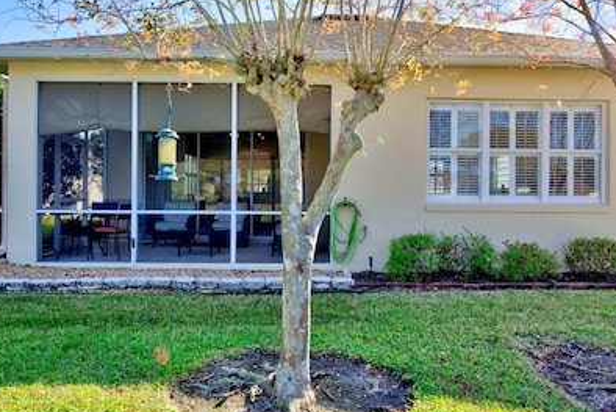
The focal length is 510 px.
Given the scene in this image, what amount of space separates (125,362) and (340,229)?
15.0 ft

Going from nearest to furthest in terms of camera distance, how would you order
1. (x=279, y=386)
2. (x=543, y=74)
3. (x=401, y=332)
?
(x=279, y=386), (x=401, y=332), (x=543, y=74)

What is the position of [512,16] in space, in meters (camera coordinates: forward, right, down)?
(4.98, 2.04, -1.89)

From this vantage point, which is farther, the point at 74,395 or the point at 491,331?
the point at 491,331

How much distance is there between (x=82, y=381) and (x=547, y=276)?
6765 millimetres

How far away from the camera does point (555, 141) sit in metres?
8.43

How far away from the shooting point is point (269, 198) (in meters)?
13.4

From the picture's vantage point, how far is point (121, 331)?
528cm

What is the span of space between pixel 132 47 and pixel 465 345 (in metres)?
5.98

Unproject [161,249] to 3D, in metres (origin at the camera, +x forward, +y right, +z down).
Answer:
(10.64, -2.98, 0.89)

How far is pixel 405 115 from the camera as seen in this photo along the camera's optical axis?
8.23m

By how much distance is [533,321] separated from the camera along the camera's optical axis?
5.66 metres

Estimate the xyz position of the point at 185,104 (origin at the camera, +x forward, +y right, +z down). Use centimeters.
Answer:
(868, -206, -172)

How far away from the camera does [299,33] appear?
3.66 metres

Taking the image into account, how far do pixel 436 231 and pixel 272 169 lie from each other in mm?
6006

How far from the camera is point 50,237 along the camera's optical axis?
30.9ft

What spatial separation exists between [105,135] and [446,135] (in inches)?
313

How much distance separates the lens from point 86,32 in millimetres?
4965

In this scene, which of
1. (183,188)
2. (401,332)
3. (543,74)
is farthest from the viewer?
(183,188)

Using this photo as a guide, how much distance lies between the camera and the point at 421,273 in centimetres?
794

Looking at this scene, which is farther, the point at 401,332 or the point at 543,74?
the point at 543,74

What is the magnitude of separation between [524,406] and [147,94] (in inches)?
285

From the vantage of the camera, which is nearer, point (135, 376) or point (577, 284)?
point (135, 376)
